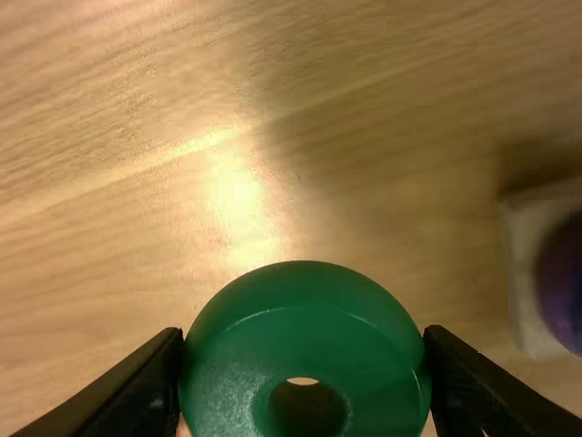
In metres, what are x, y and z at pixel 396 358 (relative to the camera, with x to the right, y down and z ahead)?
(0.022, 0.030, 0.079)

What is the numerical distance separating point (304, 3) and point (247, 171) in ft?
0.232

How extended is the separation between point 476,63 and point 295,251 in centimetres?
11.2

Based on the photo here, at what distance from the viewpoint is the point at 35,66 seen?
5.95 inches

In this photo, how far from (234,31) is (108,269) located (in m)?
0.131

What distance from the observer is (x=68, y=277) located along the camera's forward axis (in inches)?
7.66

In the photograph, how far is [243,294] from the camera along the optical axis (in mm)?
85

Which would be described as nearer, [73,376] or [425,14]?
[425,14]

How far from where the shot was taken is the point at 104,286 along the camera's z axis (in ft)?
0.643

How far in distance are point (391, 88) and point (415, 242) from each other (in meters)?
0.073

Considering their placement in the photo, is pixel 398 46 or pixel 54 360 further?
pixel 54 360

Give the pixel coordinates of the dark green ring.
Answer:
(232, 378)

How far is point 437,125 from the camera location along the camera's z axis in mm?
156

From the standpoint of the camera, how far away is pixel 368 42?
0.144 metres

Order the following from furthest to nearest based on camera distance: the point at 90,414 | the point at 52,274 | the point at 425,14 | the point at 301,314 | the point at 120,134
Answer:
the point at 52,274, the point at 120,134, the point at 425,14, the point at 301,314, the point at 90,414

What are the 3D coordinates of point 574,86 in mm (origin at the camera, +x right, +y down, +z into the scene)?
(115, -53, 147)

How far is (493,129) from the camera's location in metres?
0.155

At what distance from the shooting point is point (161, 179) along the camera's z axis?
0.558ft
